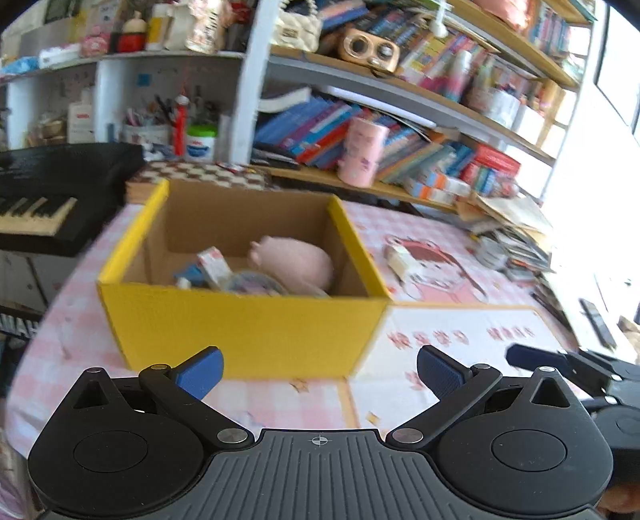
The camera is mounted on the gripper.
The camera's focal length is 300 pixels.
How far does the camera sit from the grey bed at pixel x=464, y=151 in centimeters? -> Not in frame
Could you check which is nearer to the camera, the surface at x=486, y=290 or the yellow cardboard box at pixel x=240, y=327? -> The yellow cardboard box at pixel x=240, y=327
What's the depth to the surface at x=302, y=153 in centimeters? -> About 71.8 cm
